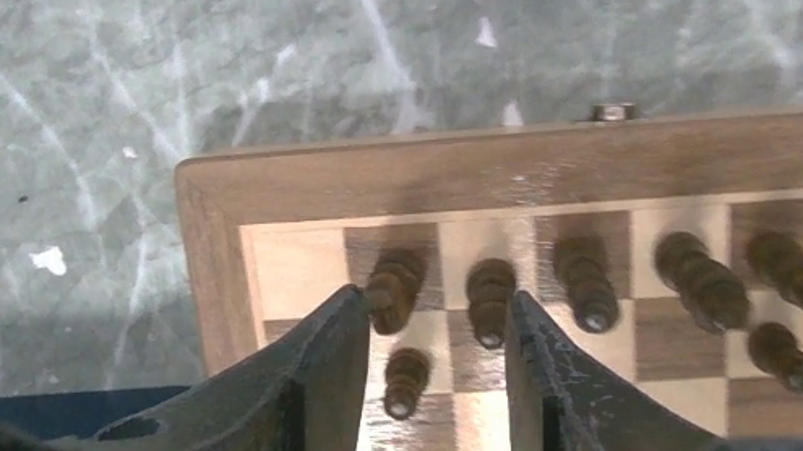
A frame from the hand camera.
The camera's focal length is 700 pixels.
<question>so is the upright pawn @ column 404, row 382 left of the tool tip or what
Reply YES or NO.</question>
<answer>YES</answer>
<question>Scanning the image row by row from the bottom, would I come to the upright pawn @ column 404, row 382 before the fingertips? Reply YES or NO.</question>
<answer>YES.</answer>
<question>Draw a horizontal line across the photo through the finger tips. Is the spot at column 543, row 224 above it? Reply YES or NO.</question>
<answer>YES.</answer>
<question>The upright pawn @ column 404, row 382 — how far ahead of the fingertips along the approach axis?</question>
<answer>1.7 cm.</answer>
